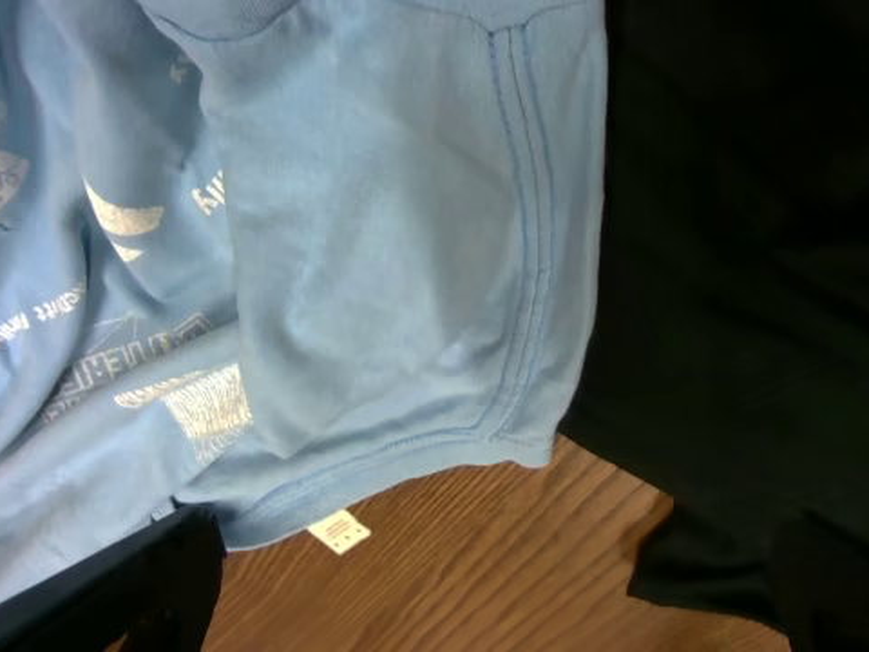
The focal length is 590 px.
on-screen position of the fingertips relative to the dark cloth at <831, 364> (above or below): below
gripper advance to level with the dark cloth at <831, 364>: 0.10 meters
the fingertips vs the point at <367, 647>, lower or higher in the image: higher
